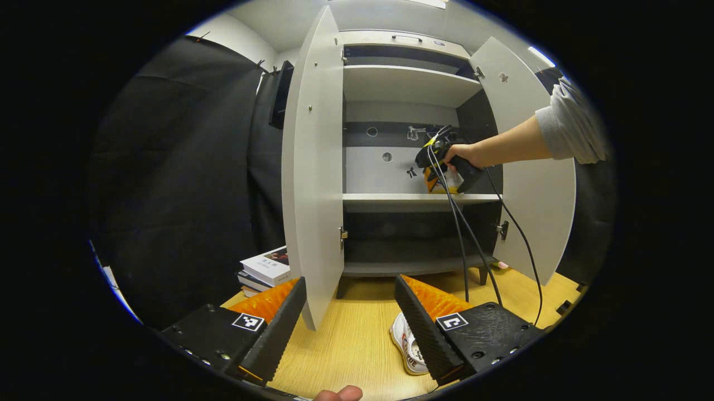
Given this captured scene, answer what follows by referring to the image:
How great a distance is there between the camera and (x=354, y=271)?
430 millimetres

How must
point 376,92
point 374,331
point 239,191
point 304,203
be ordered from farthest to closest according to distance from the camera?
point 239,191
point 376,92
point 374,331
point 304,203

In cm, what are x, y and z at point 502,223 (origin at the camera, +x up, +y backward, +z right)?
(-7.4, -41.7, 46.5)

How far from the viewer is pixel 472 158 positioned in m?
0.310

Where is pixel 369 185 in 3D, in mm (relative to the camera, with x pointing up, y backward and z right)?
(82, -760, 60)

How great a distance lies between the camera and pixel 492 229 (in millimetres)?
474

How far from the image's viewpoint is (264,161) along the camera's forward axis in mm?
938

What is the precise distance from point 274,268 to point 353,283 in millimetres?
281

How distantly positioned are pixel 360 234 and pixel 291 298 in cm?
61.4

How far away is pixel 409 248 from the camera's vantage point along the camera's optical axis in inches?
22.89

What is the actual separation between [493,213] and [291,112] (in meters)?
0.644

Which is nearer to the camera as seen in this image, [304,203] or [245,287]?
[304,203]

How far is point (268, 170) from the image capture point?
0.943 metres

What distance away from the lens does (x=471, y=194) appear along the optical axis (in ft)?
1.375

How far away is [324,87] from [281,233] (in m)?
0.931

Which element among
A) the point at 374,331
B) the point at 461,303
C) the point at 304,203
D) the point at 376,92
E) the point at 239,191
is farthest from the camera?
the point at 239,191

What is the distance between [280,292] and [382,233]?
24.43 inches

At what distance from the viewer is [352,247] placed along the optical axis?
0.597 m

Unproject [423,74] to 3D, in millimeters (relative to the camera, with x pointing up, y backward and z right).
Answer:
(537, -459, 250)

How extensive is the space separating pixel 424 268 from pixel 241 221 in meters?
0.973

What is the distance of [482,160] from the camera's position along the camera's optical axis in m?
0.293

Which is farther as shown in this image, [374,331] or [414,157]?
[414,157]

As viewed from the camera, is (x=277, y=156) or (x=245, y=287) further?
(x=277, y=156)
